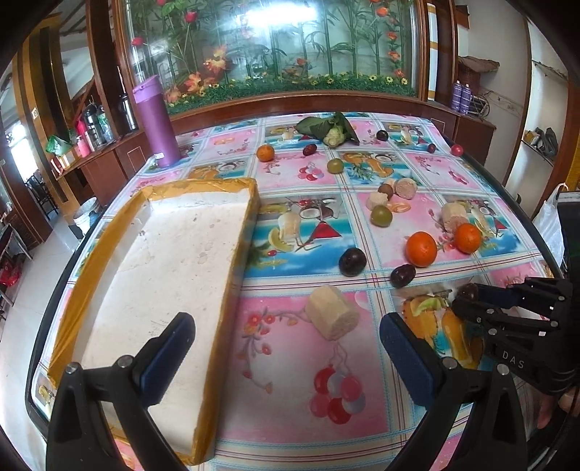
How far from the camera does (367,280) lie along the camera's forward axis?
0.645ft

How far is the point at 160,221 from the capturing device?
0.28 metres

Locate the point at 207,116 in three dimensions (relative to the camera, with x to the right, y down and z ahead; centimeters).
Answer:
(-45.7, -77.3, 106.3)

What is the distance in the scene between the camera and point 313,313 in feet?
0.53

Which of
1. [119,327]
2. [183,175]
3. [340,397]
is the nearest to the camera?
[340,397]

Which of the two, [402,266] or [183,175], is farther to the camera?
[183,175]

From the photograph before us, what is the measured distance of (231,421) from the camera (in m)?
0.12

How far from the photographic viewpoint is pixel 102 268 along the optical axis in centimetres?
20.2

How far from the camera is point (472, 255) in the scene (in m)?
0.20

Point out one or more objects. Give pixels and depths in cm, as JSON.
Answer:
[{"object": "green plum", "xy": [381, 216], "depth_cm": 22.9}, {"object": "yellow-taped tray", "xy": [156, 275], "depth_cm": 22.0}, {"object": "purple flask", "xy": [156, 123], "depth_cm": 36.3}, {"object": "cauliflower", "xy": [334, 135], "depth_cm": 37.2}, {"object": "passion fruit", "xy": [469, 290], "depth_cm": 14.9}, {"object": "cake block", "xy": [332, 317], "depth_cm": 14.7}]

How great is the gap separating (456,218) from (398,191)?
9.3 cm

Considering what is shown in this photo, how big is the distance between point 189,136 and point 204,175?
278mm

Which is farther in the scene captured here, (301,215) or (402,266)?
(301,215)

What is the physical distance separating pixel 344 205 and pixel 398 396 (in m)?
0.22

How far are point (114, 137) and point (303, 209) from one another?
5.322 feet

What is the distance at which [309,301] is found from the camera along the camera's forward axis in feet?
0.54

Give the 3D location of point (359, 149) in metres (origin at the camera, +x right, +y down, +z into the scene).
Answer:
(0.142, -0.195, 0.387)

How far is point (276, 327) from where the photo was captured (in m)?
0.17
